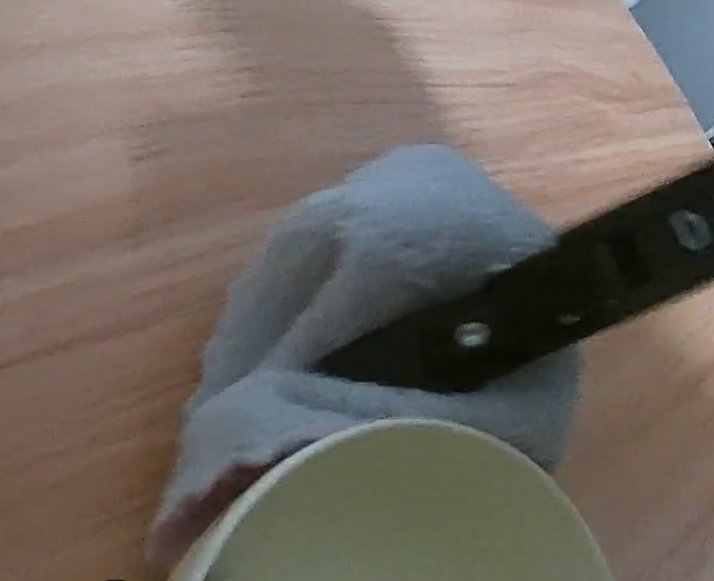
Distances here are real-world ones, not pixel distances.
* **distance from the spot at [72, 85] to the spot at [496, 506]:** 6 inches
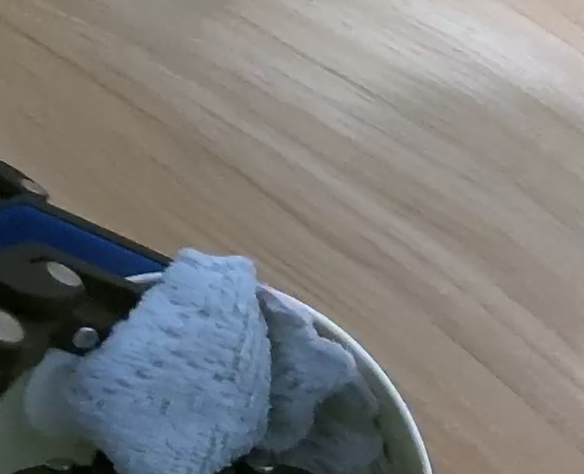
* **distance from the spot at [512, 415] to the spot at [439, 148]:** 4 inches
